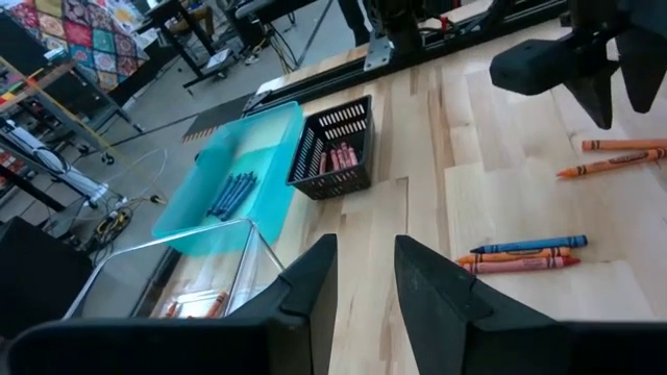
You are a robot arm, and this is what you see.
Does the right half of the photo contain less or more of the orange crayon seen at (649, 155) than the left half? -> more
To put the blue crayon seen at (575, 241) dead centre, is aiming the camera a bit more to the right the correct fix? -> yes
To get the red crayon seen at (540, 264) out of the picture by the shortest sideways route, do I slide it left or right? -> right
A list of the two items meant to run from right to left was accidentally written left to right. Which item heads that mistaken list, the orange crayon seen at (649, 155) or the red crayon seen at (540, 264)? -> the red crayon
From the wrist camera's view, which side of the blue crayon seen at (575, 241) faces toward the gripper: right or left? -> left
